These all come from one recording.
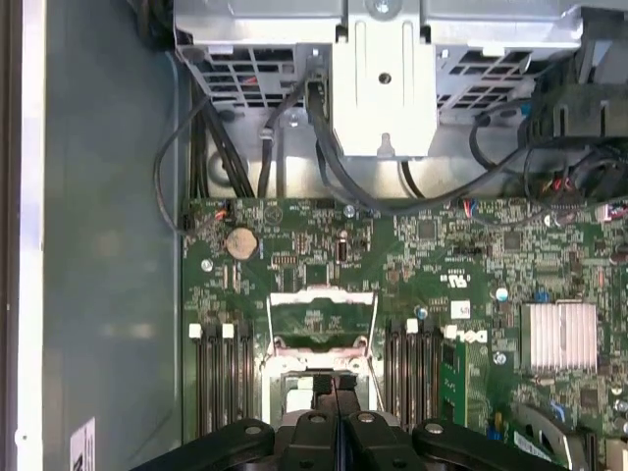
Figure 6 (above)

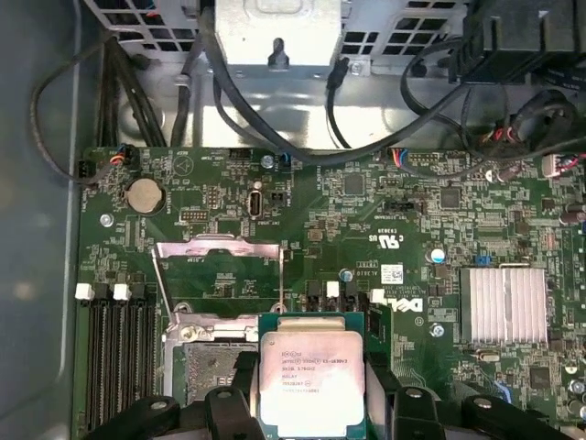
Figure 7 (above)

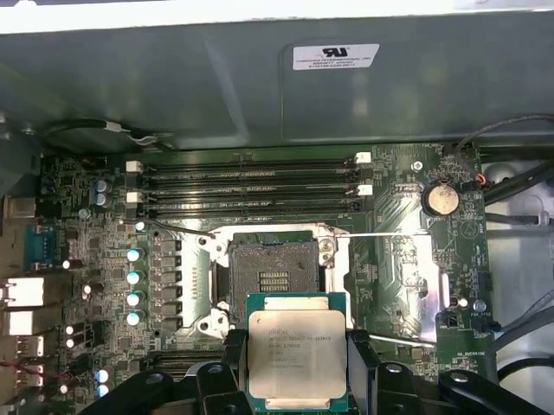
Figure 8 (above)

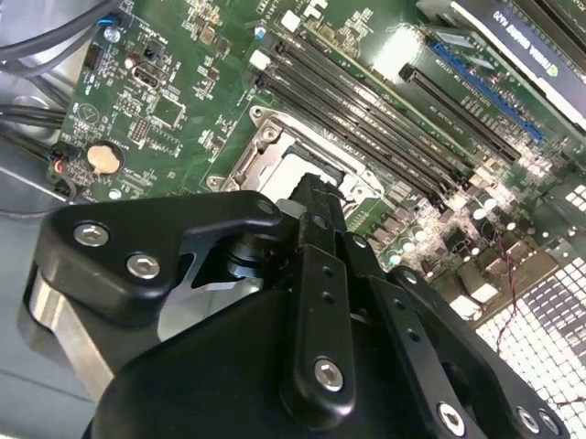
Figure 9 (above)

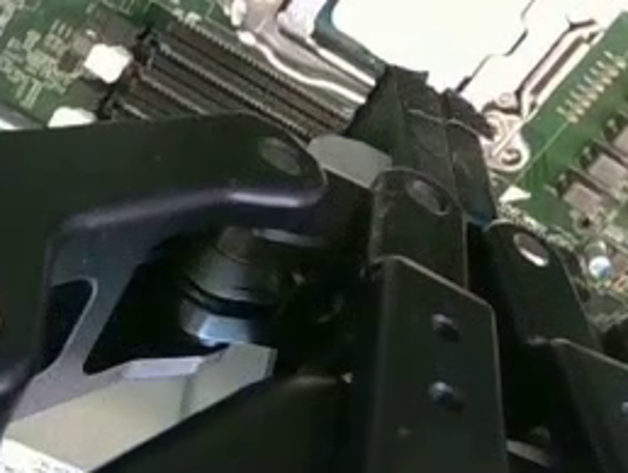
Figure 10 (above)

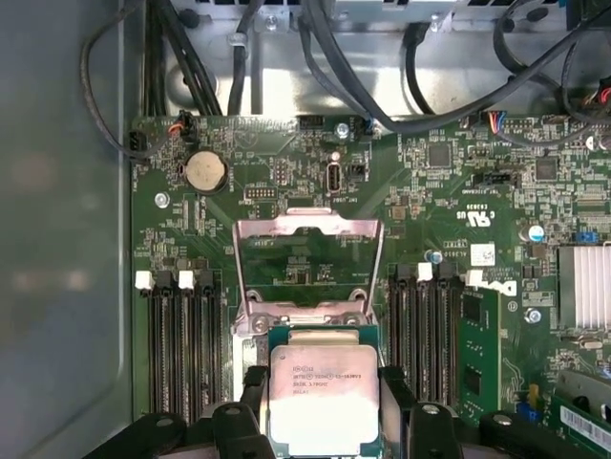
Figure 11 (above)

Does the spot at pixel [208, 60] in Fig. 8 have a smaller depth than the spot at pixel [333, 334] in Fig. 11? yes
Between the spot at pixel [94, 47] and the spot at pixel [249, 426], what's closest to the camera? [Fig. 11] the spot at pixel [249, 426]
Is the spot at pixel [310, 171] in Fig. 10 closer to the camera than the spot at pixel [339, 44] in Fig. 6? yes
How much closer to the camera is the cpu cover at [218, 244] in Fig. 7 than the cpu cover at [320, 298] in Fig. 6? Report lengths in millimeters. 45mm
